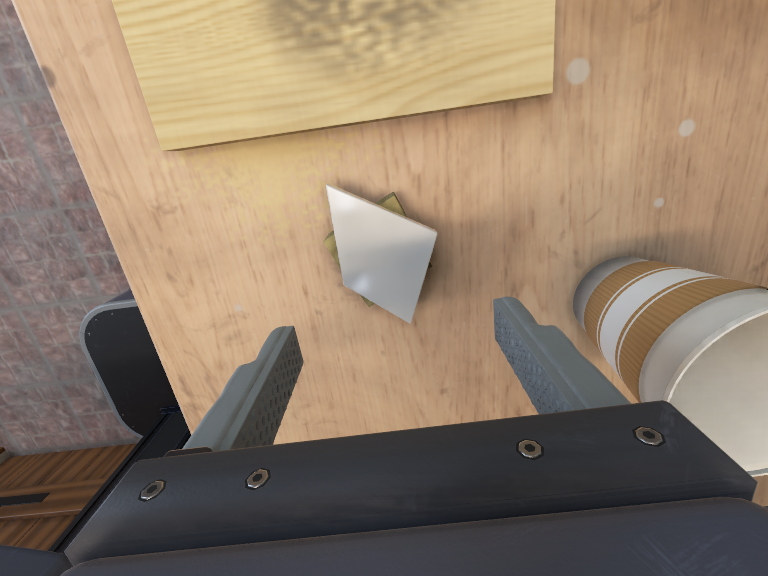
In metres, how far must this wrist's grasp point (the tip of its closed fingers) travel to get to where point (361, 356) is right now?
0.119

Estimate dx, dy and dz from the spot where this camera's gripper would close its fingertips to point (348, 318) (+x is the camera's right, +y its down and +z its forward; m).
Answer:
(-0.031, 0.003, 0.100)

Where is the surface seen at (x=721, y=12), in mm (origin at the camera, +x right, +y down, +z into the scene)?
(184, -150, 196)

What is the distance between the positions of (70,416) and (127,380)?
25.14 inches

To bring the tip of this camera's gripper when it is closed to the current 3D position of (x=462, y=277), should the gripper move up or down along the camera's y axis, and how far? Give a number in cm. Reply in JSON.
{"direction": "up", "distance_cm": 2.7}

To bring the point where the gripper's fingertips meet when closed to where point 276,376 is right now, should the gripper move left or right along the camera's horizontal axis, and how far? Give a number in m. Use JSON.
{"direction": "left", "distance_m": 0.044}

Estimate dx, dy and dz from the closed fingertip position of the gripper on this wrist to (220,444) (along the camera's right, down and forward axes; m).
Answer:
(-0.049, 0.022, -0.066)

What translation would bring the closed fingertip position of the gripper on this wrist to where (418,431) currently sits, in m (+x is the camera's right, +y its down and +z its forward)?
(0.002, 0.009, -0.090)

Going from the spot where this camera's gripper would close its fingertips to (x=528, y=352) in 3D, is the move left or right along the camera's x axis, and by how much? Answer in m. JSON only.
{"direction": "right", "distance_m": 0.042}

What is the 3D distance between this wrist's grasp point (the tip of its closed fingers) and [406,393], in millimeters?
140

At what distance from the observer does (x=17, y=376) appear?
1.323 metres

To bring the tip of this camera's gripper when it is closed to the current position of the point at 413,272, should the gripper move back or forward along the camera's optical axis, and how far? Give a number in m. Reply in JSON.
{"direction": "forward", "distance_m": 0.056}

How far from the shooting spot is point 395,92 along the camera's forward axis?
194 mm

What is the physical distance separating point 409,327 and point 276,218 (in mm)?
120

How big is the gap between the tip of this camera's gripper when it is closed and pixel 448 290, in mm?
103

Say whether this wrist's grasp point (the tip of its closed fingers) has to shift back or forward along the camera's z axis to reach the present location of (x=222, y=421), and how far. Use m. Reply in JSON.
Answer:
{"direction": "back", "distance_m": 0.059}

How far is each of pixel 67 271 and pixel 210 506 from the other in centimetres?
150.1

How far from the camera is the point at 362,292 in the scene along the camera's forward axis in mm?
223

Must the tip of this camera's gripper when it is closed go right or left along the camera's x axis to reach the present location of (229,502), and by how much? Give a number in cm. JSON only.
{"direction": "left", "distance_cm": 3.2}

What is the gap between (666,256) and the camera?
0.246 meters
